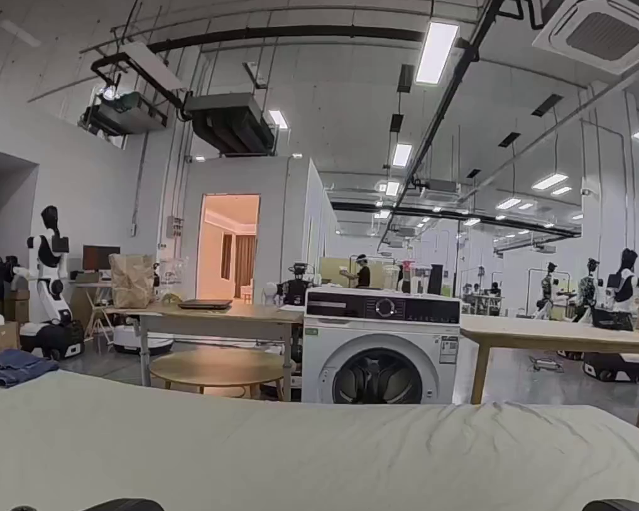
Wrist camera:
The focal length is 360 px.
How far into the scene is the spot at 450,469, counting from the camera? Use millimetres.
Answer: Its depth is about 486 millimetres.
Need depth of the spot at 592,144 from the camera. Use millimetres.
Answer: Looks like 5316 millimetres.
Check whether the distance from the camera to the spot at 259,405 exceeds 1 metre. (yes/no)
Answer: no
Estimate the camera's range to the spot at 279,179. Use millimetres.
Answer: Roughly 6533 millimetres from the viewpoint.
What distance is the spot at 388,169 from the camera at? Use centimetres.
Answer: About 877.1 centimetres from the camera.
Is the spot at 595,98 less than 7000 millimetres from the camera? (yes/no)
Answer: yes
